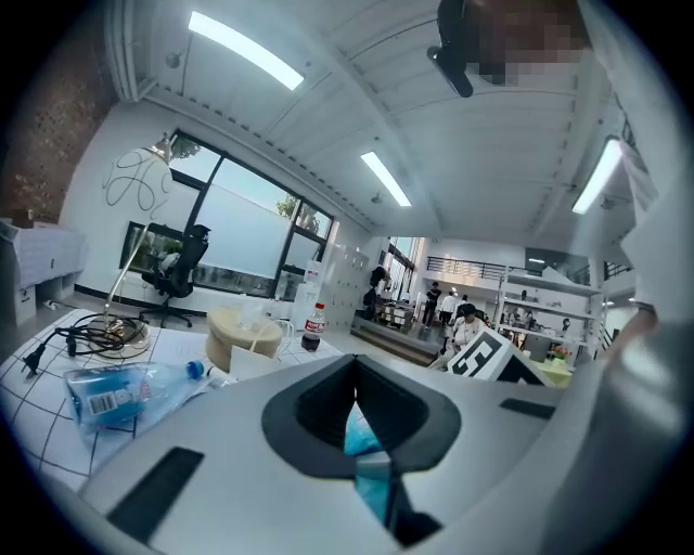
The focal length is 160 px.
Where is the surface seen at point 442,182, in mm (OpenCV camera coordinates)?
(1386, -1425, 2071)

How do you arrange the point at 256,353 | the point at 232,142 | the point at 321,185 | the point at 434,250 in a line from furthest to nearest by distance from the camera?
the point at 434,250 > the point at 321,185 > the point at 232,142 > the point at 256,353

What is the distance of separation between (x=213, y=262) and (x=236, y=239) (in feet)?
1.808

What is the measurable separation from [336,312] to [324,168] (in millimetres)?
2763

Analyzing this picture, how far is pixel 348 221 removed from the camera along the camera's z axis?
12.675 ft

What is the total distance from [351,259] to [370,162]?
80.94 inches

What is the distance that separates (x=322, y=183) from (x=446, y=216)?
2548 mm

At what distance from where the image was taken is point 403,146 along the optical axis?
156.4 cm

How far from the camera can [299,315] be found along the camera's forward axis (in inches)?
109.59

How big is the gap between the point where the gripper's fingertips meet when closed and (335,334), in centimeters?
328.0

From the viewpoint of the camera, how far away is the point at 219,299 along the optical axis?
2117 mm

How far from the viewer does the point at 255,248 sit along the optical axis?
8.713 feet

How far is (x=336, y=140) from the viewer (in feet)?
5.980

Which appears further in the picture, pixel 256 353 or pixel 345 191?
pixel 345 191

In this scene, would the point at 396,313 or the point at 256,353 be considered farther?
the point at 396,313

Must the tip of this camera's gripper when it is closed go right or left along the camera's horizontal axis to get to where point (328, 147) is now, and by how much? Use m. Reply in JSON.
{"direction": "left", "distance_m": 0.328}

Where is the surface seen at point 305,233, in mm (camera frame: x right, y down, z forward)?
(-948, -930, 3334)

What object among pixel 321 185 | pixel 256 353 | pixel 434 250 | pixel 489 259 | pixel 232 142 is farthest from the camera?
pixel 434 250

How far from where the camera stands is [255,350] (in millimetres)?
265

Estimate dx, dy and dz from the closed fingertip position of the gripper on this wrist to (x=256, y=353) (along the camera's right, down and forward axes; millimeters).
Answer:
(-169, 78, 136)

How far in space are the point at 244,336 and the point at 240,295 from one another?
8.921 feet

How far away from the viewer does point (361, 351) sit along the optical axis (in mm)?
2603

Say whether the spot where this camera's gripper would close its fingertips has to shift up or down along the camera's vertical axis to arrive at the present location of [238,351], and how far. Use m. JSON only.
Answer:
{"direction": "down", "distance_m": 0.078}

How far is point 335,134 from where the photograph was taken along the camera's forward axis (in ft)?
5.667

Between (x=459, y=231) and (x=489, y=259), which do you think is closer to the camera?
(x=459, y=231)

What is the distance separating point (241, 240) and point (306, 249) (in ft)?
4.411

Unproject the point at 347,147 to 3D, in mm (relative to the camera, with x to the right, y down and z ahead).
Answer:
(-38, -1794, 1924)
